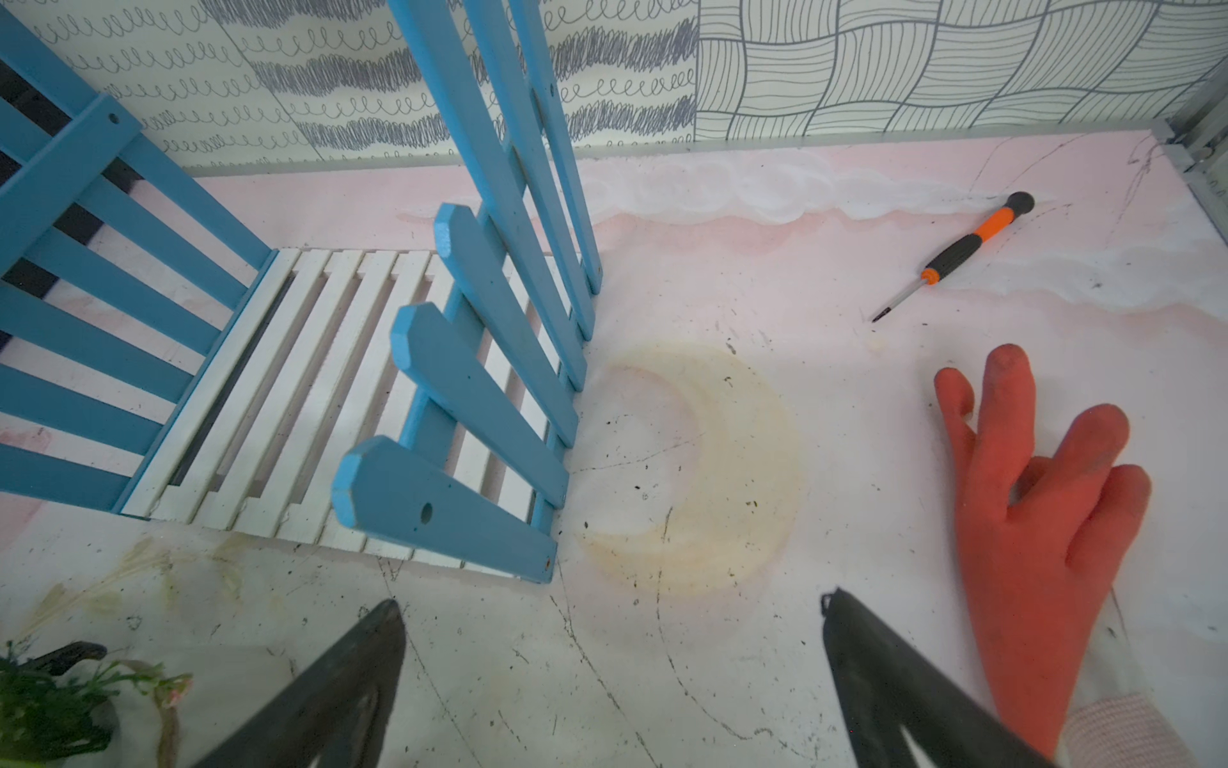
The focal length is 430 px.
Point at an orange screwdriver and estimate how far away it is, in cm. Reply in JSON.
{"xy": [1021, 201], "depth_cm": 29.2}
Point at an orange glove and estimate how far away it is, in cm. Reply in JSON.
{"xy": [1042, 548], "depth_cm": 19.1}
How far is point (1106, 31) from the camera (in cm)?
30.4
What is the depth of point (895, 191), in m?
0.329
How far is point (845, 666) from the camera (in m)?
0.086
